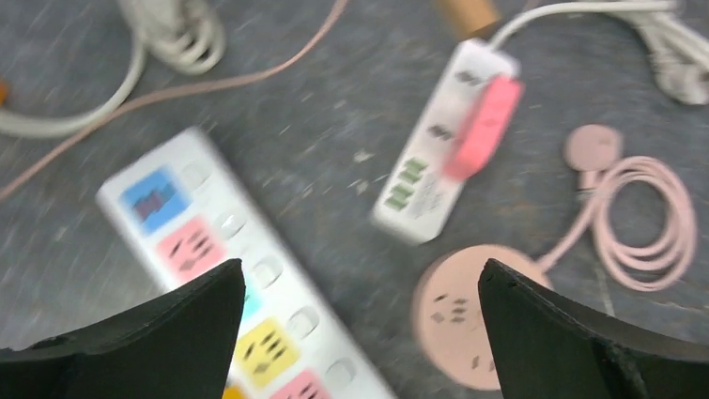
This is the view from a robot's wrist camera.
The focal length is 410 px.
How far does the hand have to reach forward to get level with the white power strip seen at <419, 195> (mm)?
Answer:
116 millimetres
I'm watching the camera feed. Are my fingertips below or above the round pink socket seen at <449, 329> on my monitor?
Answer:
above
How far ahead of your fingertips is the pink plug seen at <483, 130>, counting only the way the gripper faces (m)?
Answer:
0.112 metres
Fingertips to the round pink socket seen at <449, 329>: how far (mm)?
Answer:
155 millimetres
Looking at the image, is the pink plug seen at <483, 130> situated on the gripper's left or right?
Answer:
right
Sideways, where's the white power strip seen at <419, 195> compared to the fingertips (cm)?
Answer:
right by 3.9 centimetres
